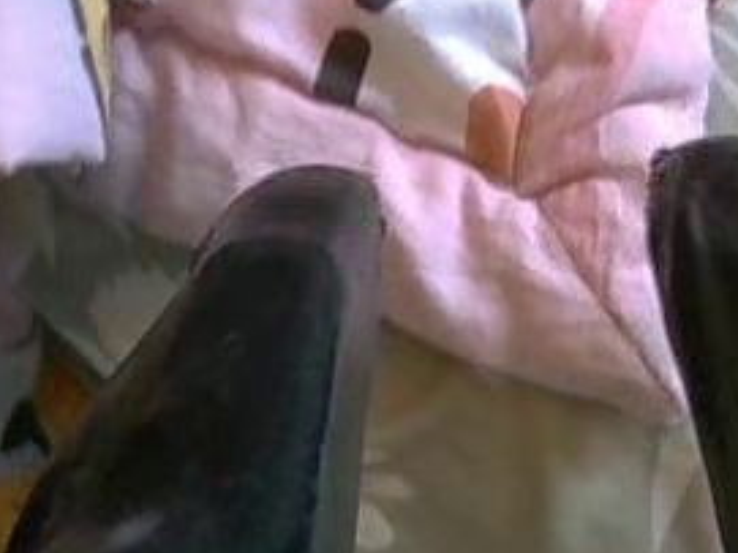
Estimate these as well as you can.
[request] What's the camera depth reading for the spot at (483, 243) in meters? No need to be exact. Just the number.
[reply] 0.25
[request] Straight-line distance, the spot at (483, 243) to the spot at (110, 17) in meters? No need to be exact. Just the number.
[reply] 0.10
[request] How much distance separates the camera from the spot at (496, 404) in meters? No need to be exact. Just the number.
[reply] 0.27
